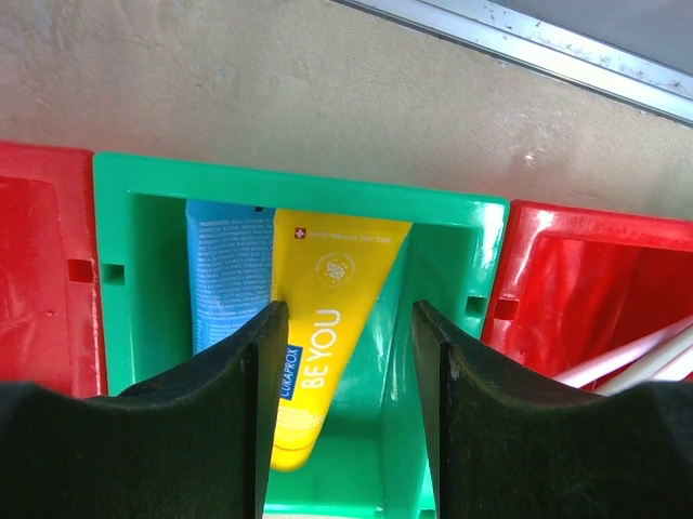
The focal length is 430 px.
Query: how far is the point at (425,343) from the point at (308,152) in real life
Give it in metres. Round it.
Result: 0.11 meters.
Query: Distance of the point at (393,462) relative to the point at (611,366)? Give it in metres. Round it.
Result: 0.11 meters.
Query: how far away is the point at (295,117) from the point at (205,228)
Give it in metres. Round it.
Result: 0.08 meters.
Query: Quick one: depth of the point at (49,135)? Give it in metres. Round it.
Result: 0.18 meters.
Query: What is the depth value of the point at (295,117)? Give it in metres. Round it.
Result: 0.19 meters.
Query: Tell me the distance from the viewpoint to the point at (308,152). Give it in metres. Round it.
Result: 0.19 meters.
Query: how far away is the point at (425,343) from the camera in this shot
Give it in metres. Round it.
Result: 0.13 meters.
